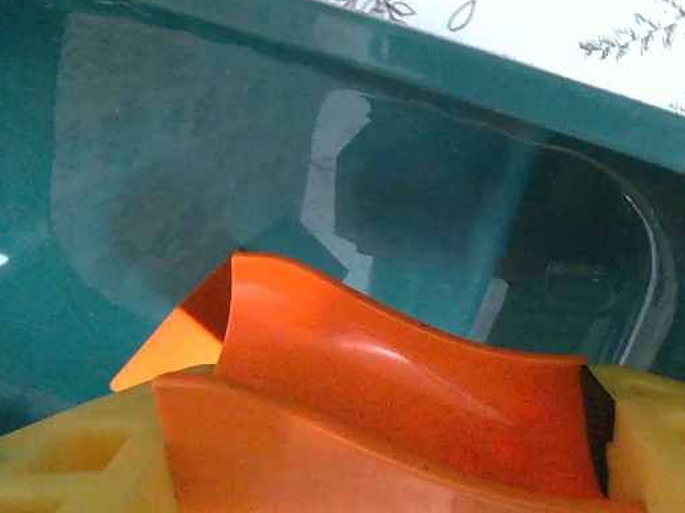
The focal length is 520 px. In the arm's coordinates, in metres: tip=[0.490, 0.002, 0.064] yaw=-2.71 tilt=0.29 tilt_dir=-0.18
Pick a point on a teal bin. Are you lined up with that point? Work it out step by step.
Teal bin: pixel (303, 168)
Going straight down, the gripper lands at: (444, 285)
Gap right in the picture ≈ -0.037 m
Gap up in the picture ≈ 0.030 m
Picture right, in the arm's axes = (cos(yaw), sin(yaw)) = (cos(-2.71), sin(-2.71)) = (-0.908, -0.418)
Picture up, in the arm's axes = (-sin(yaw), cos(yaw)) = (0.418, -0.908)
Move = gap right * picture right + gap up * picture up = -0.037 * (-0.908, -0.418) + 0.030 * (0.418, -0.908) = (0.046, -0.012) m
Goal = tip + move = (0.490, 0.002) + (0.046, -0.012) = (0.536, -0.010) m
Distance to move = sqrt(0.046^2 + (-0.012)^2) = 0.048 m
Lined up (within 0.02 m)? 0.048 >= 0.02, so no
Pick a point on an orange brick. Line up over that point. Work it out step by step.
Orange brick: pixel (370, 367)
Going straight down, the gripper lands at: (444, 285)
Gap right in the picture ≈ -0.001 m
Gap up in the picture ≈ 0.018 m, after correcting for the viewing angle (in raw pixels, the point is below the landing spot)
Picture right, in the arm's axes = (cos(yaw), sin(yaw)) = (cos(-2.71), sin(-2.71)) = (-0.908, -0.418)
Picture up, in the arm's axes = (-sin(yaw), cos(yaw)) = (0.418, -0.908)
Move = gap right * picture right + gap up * picture up = -0.001 * (-0.908, -0.418) + 0.018 * (0.418, -0.908) = (0.008, -0.016) m
Goal = tip + move = (0.490, 0.002) + (0.008, -0.016) = (0.498, -0.014) m
Distance to move = sqrt(0.008^2 + (-0.016)^2) = 0.018 m
Lined up to begin with (within 0.02 m)? 0.018 < 0.02, so yes
